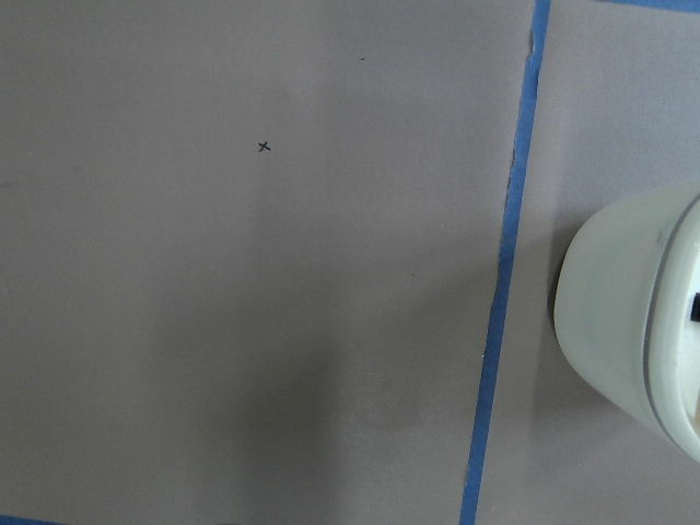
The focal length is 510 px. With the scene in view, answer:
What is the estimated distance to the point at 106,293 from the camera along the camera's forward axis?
13.32 inches

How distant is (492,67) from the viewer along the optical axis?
1.074 feet

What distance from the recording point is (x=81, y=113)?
33.5cm

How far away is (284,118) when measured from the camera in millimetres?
332

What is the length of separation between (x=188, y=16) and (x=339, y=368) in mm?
252

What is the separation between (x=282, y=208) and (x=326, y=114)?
68mm

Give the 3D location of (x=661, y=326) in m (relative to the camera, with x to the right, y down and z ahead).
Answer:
(0.123, 0.026, 0.201)

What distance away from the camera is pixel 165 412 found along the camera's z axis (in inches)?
13.39

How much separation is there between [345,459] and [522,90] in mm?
270

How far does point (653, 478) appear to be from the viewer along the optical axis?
0.334 meters

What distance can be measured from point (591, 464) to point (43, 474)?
1.211 feet

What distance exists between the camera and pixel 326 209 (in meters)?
0.333

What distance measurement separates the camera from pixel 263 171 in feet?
1.093

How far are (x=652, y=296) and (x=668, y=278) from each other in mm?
10

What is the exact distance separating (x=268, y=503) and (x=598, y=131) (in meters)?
0.328

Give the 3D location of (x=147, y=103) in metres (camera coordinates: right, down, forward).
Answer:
(-0.135, -0.104, 0.333)

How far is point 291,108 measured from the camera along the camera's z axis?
13.05 inches

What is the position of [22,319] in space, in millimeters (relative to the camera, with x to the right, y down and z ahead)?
(-222, 40, 340)
